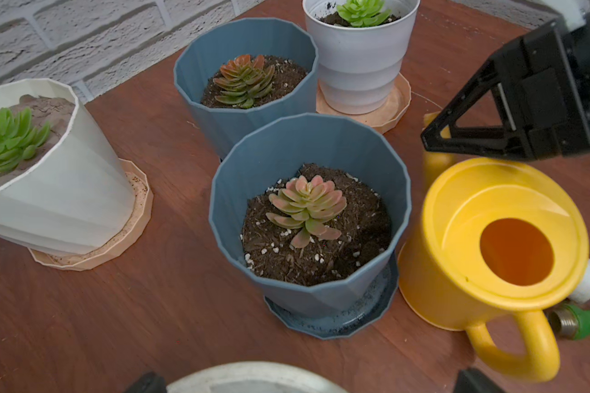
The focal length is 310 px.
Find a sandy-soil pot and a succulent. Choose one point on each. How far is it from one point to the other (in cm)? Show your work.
Sandy-soil pot: at (330, 141), depth: about 25.8 cm
Succulent: at (312, 201), depth: about 23.6 cm
Difference in the image plane: about 5.1 cm
Depth difference = 25.8 - 23.6 = 2.2 cm
Straight-line distance = sqrt(difference in the image plane^2 + depth difference^2) = sqrt(5.1^2 + 2.2^2) = 5.6 cm
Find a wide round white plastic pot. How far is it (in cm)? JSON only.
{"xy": [360, 52], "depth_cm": 31.3}
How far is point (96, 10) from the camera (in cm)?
44.8
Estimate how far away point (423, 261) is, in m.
0.203
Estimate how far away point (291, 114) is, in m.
0.271
